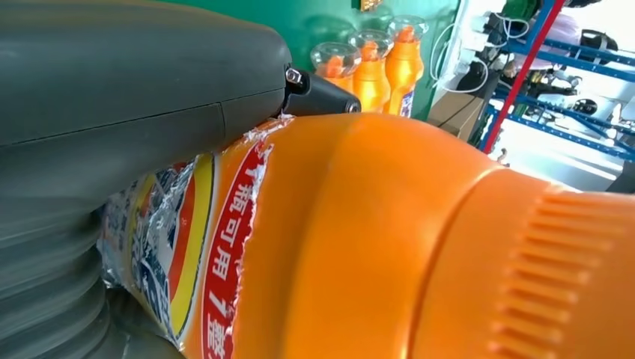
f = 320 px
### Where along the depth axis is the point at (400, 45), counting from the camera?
19.7 in.

